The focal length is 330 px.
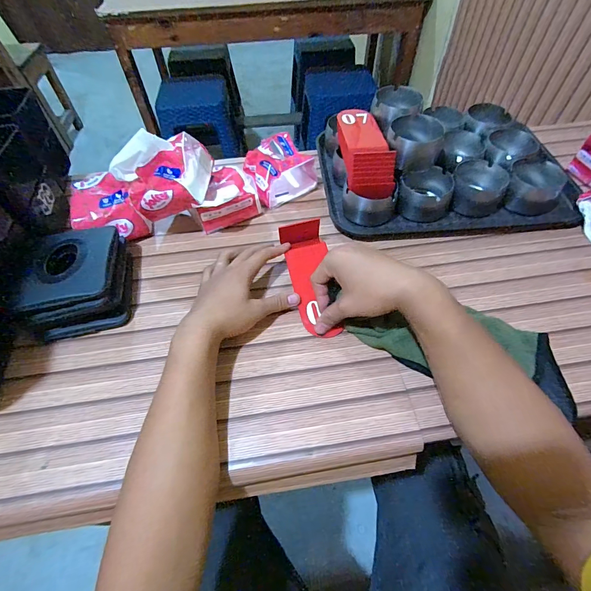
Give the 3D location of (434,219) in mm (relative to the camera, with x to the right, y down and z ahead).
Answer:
(219, -120, 520)

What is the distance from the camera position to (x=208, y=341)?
345 millimetres

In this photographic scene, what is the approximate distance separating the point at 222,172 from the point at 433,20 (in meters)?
1.217

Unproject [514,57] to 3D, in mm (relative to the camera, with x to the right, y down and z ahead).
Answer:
(601, -653, 910)

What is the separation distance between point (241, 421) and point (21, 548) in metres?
0.990

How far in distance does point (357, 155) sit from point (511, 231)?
0.942 ft

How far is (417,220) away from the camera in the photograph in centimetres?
51.8

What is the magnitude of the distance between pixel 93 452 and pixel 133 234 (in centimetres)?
30.8

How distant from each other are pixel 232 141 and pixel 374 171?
1242 millimetres

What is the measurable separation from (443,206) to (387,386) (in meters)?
0.306

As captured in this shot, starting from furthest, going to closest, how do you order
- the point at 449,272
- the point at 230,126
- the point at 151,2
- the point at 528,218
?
the point at 230,126, the point at 151,2, the point at 528,218, the point at 449,272

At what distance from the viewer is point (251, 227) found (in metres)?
0.529

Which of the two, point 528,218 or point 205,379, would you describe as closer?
point 205,379

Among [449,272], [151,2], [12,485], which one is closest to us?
[12,485]

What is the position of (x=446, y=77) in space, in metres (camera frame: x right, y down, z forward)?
(0.547, -0.789, 1.198)

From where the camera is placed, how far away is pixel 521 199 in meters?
0.522

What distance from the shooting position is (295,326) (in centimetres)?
42.1

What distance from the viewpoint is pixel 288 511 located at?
2.961ft

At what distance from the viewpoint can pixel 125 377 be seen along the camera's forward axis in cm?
38.4

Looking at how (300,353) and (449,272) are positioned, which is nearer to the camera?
(300,353)

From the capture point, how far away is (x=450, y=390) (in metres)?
0.322

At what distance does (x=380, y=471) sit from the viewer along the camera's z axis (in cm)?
36.1
